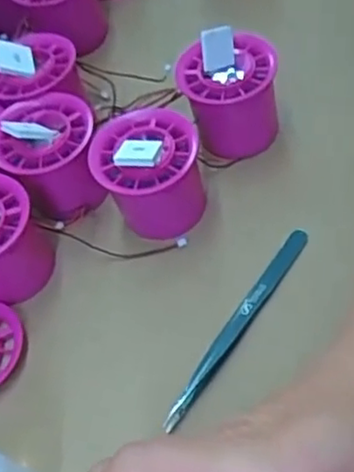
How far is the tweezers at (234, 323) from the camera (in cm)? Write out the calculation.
Opposite edges: (304, 231), (164, 429)
Physical size parallel to the image plane ≈ 12.2 cm
Apparent size = √((304 − 164)² + (429 − 231)²) = 242 px
Focal length ≈ 660 px
Distance = focal length × physical size / apparent size = 660 × 12.2 / 242 = 33.3 cm
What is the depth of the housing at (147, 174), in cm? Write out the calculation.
Opposite edges: (149, 107), (149, 240)
Physical size parallel to the image plane ≈ 7.2 cm
Apparent size = 240 − 107 = 133 px
Distance = focal length × physical size / apparent size = 660 × 7.2 / 133 = 35.7 cm
